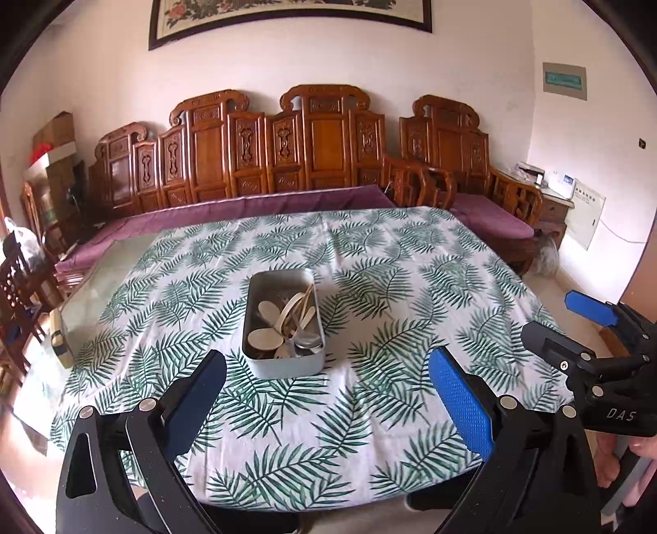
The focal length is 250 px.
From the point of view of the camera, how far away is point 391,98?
121.7 centimetres

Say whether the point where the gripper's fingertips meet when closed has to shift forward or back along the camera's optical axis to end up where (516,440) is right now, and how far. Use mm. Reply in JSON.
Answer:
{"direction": "back", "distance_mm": 82}

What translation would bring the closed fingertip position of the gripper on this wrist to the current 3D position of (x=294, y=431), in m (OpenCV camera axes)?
(-0.045, 0.167, 0.161)

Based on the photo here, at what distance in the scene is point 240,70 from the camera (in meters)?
1.033

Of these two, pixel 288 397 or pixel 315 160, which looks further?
pixel 315 160

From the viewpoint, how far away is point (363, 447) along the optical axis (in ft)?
0.891

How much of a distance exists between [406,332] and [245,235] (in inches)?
20.89

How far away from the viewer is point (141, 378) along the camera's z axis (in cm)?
32.8

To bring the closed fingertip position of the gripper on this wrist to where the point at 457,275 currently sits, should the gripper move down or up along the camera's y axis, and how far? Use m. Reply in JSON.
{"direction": "up", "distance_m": 0.045}

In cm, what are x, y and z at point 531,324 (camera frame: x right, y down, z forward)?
(12.3, 2.7, 11.4)

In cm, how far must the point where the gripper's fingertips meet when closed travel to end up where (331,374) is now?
26.0

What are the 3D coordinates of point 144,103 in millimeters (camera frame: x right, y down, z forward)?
(-1182, -1132, 992)

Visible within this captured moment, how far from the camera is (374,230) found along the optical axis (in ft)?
2.414

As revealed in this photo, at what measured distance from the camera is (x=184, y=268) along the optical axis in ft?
1.933

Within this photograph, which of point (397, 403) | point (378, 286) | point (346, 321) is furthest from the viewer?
point (378, 286)

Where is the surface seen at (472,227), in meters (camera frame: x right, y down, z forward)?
(0.673, -0.242, 1.024)

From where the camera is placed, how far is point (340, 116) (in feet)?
4.037

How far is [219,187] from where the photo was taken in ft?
4.358

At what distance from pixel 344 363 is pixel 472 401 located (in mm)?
321

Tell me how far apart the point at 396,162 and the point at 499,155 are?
1.043m

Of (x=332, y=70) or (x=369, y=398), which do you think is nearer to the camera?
(x=369, y=398)

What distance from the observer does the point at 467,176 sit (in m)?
1.422

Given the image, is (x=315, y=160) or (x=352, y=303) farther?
(x=315, y=160)

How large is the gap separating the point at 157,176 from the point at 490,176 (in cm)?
220.1

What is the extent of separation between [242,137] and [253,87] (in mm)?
332

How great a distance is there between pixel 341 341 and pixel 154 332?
37.2cm

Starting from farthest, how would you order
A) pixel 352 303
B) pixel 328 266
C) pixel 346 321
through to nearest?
pixel 328 266, pixel 352 303, pixel 346 321
